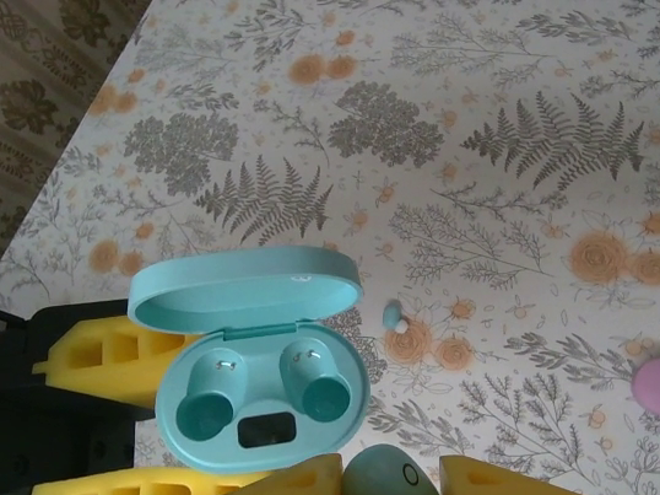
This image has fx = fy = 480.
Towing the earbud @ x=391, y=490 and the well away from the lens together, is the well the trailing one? No.
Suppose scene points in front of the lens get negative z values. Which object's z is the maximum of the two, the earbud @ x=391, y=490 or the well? The earbud.
